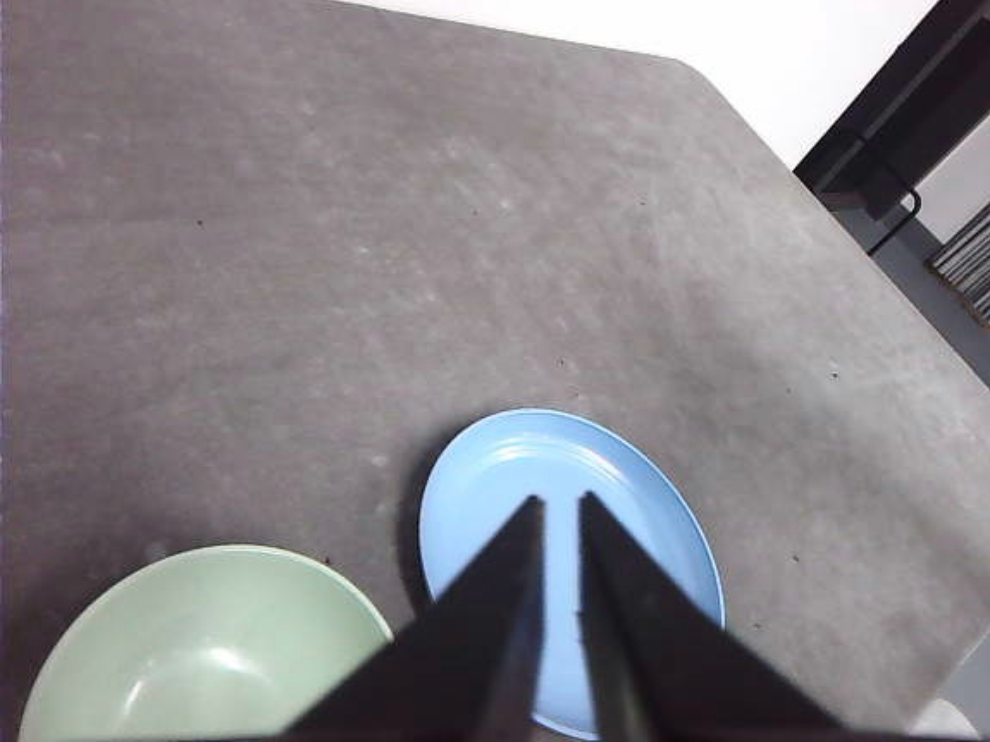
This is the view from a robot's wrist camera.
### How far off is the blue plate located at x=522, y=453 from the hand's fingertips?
38.6 cm

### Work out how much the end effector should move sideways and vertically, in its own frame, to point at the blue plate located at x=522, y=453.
left: 2.8 cm / down: 18.1 cm

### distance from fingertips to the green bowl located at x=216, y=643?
28.8 cm

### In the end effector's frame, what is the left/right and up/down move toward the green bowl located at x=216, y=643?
left: 15.3 cm / down: 17.7 cm

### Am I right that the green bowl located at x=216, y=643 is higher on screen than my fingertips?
no

